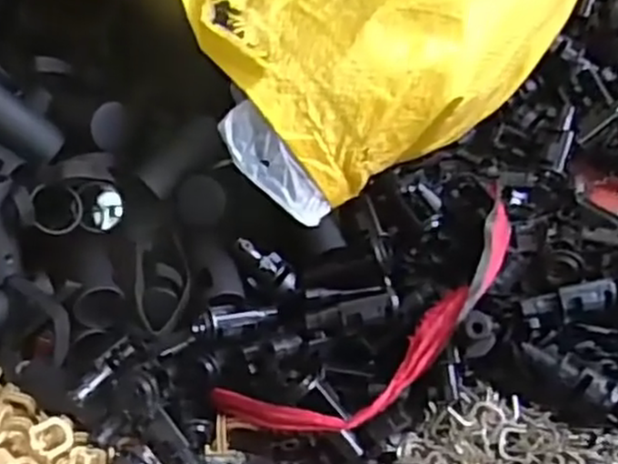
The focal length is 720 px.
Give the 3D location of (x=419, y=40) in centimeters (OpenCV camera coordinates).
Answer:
(5.4, -9.5, 39.0)

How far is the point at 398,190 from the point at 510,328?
0.11 metres

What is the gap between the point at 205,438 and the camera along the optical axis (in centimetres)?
40.9

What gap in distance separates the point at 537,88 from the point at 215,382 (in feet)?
1.10

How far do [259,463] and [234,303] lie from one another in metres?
0.10

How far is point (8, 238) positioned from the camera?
16.08 inches

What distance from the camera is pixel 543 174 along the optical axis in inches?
20.50

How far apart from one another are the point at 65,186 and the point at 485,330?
0.824 ft

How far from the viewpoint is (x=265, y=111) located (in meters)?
0.39

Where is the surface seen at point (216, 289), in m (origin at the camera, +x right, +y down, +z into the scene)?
(-0.057, 0.036, 0.428)

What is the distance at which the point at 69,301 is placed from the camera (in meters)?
0.40

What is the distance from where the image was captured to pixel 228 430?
0.41m

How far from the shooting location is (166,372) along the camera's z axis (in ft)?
1.37

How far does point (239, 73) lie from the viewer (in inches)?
15.67

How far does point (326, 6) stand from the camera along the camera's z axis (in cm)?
39.9

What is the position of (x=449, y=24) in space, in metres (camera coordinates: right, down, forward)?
(0.069, -0.103, 0.392)

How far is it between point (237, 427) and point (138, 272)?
0.364 feet
